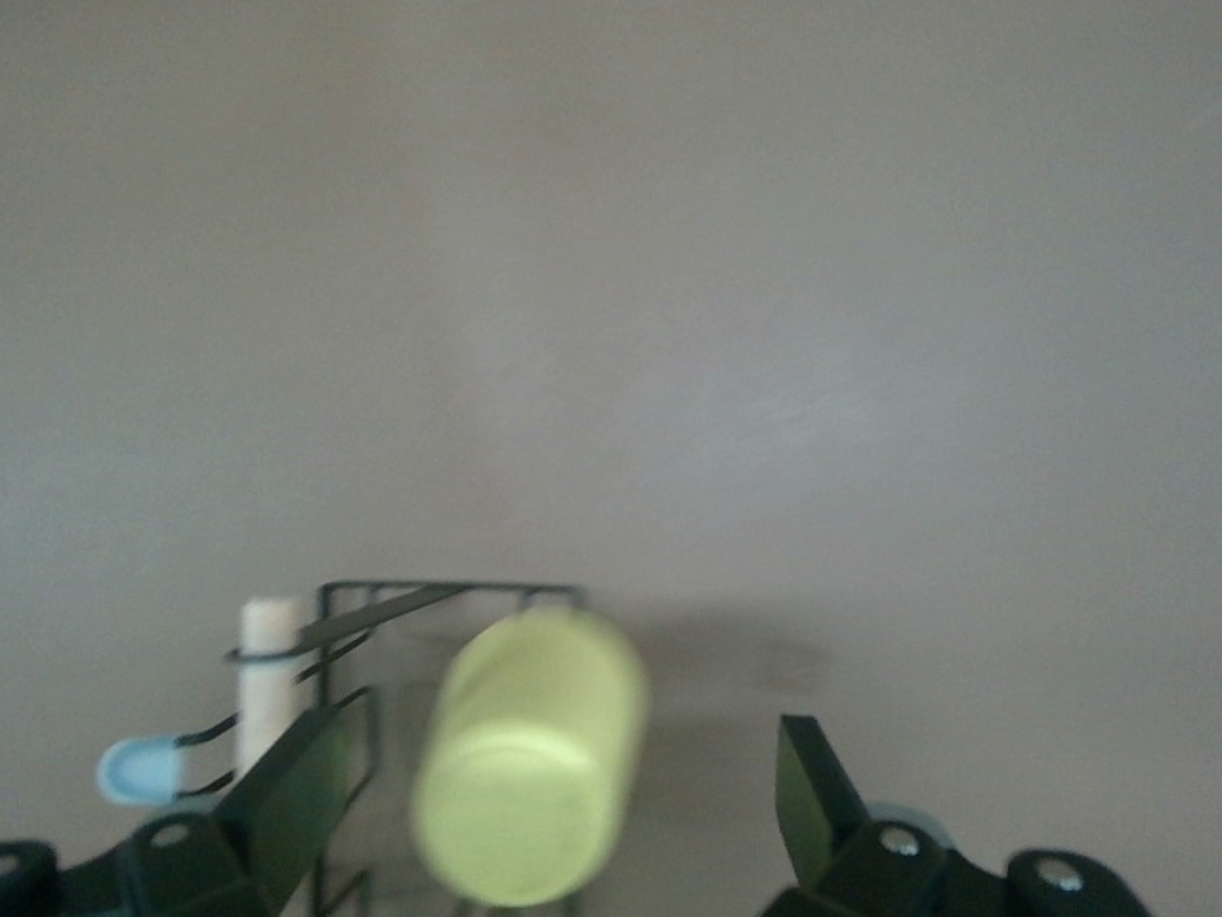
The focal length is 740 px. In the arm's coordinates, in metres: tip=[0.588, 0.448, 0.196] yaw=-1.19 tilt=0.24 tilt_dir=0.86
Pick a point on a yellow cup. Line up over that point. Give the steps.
Yellow cup: pixel (526, 755)
Going straight down, the gripper lands at: (610, 664)
Error right in the image ~ -0.015 m
Error up in the image ~ -0.012 m
Image right, in the arm's axes = (cos(yaw), sin(yaw)) = (cos(-1.19), sin(-1.19)) = (0.372, -0.928)
Image up, in the arm's axes = (-sin(yaw), cos(yaw)) = (0.928, 0.372)
Move = error right * image right + error up * image up = -0.015 * (0.372, -0.928) + (-0.012) * (0.928, 0.372) = (-0.017, 0.009) m
Target = tip + move = (0.588, 0.448) + (-0.017, 0.009) = (0.571, 0.457) m
Distance to move = sqrt((-0.017)**2 + 0.009**2) = 0.019 m
Lined up to begin with (within 0.02 m)? 0.019 < 0.02, so yes
